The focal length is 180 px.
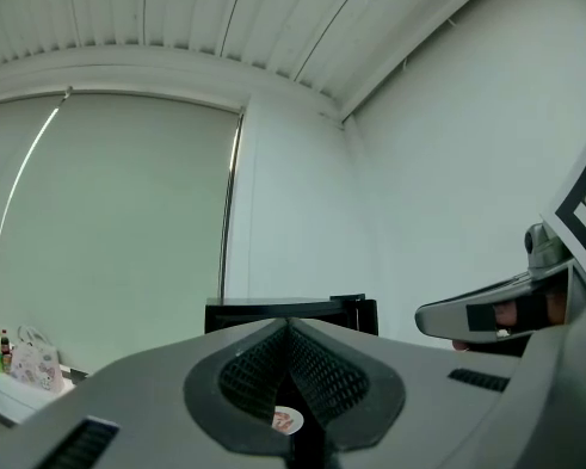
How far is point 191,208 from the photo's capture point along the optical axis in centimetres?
109.0

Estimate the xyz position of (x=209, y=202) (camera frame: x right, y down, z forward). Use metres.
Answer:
(-0.572, -0.221, 1.155)

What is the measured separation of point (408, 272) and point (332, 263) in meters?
0.55

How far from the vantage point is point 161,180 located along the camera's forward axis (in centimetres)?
104.0

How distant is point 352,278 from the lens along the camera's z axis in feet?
4.31

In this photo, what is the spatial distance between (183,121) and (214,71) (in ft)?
1.87

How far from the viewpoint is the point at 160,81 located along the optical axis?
1.04 metres

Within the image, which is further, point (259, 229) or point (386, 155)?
point (386, 155)

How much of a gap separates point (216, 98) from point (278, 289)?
1669 millimetres

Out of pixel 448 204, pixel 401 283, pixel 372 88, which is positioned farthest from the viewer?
pixel 372 88

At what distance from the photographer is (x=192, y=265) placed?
1.00 metres

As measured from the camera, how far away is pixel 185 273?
96.5 cm

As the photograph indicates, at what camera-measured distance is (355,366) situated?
6.0cm

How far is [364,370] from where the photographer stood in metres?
0.06

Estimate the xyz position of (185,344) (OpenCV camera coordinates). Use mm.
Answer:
(-50, 52, 70)

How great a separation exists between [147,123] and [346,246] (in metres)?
1.91
